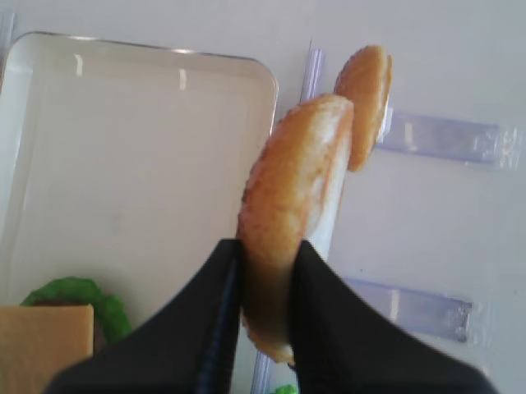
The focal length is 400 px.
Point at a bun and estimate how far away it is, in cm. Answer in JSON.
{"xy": [292, 190], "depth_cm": 10.8}
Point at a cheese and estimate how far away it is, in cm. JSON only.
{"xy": [44, 340], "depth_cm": 32.1}
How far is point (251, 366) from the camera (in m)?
0.35
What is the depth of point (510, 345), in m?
0.33
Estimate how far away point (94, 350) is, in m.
0.32
